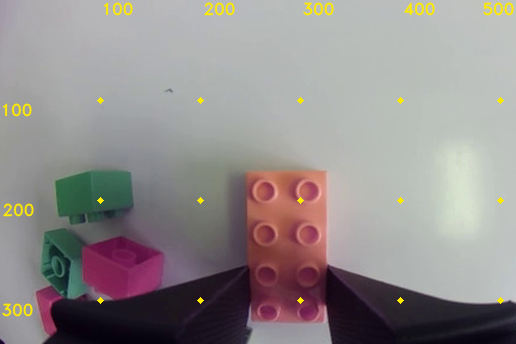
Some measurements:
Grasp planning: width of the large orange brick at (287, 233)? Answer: About 0.03 metres.
